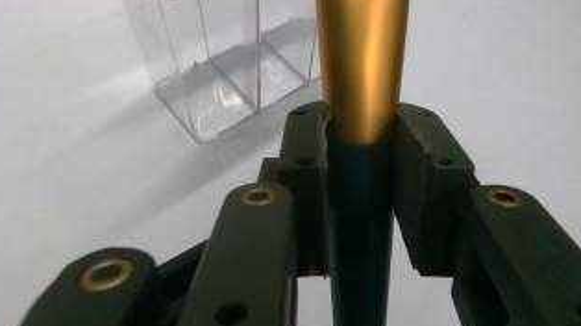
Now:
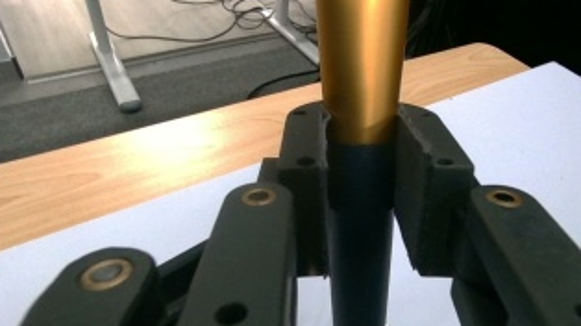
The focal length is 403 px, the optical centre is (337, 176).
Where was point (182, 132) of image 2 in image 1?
out of view
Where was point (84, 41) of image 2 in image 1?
out of view
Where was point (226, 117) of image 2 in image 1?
out of view
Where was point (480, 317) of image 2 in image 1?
on the gripper
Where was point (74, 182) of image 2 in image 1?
out of view
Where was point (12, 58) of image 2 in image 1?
out of view
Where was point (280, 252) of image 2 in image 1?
on the gripper
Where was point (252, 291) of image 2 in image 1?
on the gripper
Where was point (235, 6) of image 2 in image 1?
out of view
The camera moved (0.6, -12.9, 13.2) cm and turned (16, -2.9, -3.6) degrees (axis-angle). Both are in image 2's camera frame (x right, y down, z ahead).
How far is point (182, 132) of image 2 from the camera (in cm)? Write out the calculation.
Same point in image 1: out of view, so can't triangulate
Depth by eye ≈ 34.2 cm
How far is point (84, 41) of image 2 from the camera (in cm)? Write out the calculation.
Same point in image 1: out of view, so can't triangulate
Depth by eye ≈ 156.5 cm
